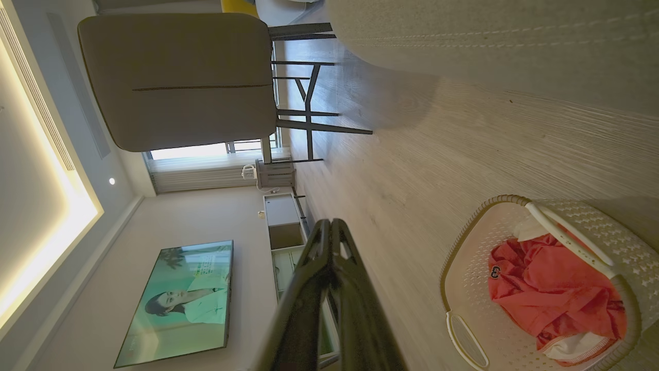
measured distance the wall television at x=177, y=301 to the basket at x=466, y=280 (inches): 90.4
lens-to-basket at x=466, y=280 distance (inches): 19.0
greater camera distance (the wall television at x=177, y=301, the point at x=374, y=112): wall television at x=177, y=301
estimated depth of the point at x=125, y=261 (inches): 98.6
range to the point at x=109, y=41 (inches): 26.6
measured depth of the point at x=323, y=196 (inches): 81.9
